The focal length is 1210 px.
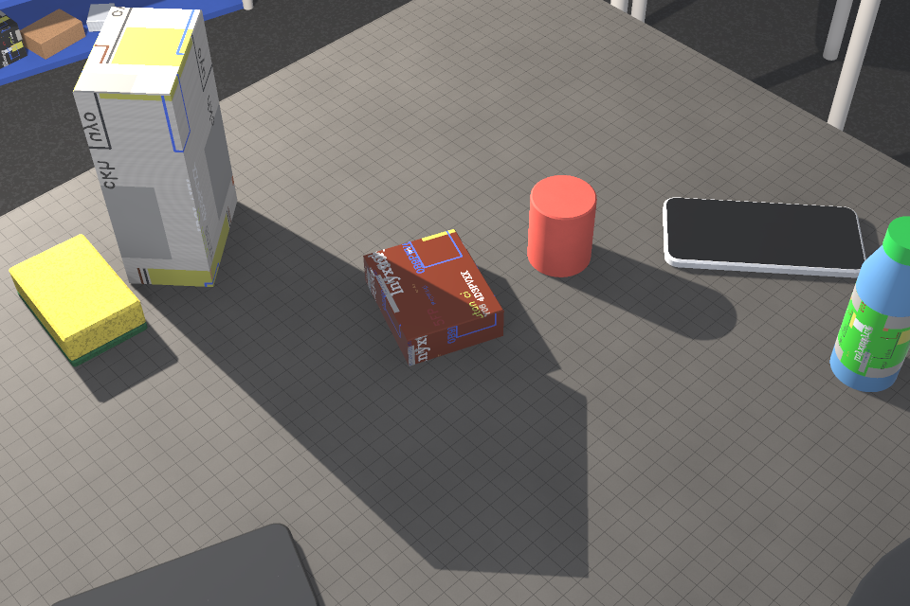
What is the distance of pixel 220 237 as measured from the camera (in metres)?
0.887

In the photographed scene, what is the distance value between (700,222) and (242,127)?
1.246 ft

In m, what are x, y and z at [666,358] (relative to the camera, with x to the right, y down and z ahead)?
(0.144, 0.038, 0.825)

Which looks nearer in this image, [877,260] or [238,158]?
[877,260]

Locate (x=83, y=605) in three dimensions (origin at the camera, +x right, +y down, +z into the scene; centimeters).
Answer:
(-21.2, 17.3, 69.2)

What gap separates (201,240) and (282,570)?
0.820 ft

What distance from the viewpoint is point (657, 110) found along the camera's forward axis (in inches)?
39.68

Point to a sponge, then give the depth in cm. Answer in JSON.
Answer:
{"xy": [79, 299], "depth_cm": 82.7}

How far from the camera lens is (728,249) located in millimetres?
884

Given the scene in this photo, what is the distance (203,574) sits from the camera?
2.315 feet

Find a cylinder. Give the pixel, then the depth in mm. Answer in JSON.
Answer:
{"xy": [561, 225], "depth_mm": 839}

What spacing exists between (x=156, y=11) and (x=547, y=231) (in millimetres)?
303

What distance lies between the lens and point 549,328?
0.845 meters

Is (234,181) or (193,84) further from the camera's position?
(234,181)

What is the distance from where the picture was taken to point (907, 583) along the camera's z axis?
69.1 centimetres

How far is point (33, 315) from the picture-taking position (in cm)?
85.6

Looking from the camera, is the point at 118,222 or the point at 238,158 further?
the point at 238,158

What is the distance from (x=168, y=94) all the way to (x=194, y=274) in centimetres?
16.0

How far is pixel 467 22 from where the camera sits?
1.096 meters
